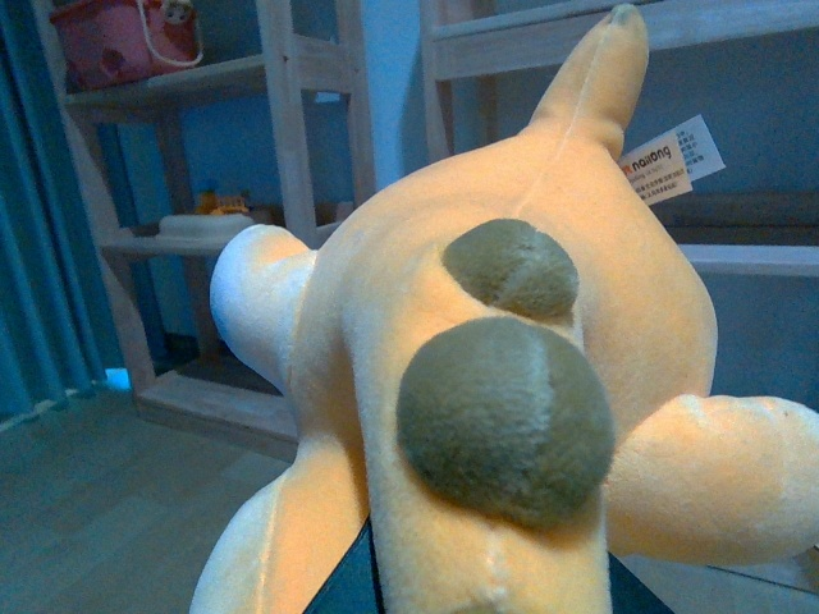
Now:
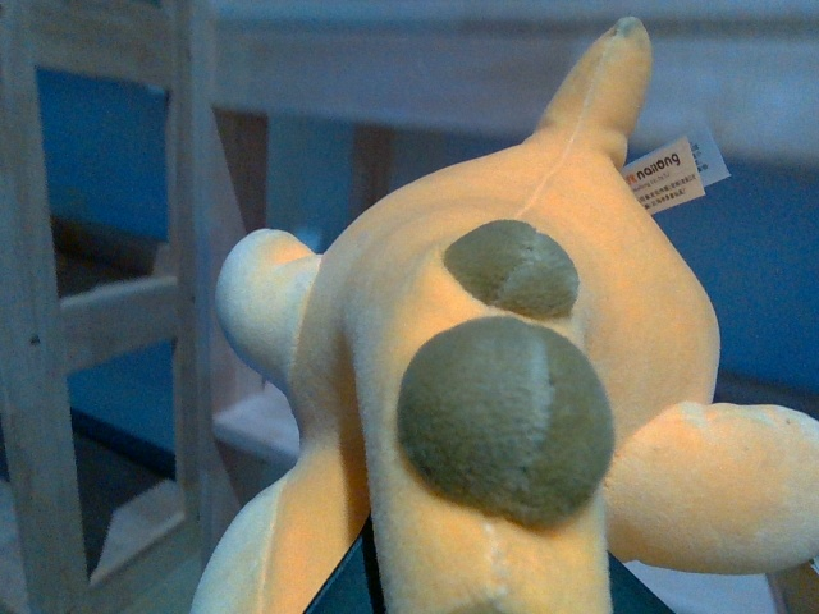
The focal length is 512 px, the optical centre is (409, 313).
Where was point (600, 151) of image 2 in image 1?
moved
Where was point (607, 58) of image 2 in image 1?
moved
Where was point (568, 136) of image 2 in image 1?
moved
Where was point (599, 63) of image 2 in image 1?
moved
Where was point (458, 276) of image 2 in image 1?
moved
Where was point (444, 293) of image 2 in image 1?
moved
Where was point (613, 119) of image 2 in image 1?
moved
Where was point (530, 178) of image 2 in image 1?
moved
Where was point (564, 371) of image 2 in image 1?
on the gripper
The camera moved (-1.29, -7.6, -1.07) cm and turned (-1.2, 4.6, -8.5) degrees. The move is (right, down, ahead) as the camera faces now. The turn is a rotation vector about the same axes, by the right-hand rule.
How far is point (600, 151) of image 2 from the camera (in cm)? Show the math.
Same point in image 1: it moved, so can't triangulate
Depth: about 15.6 cm
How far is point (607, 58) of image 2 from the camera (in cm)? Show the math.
Same point in image 1: it moved, so can't triangulate
Depth: about 16.0 cm
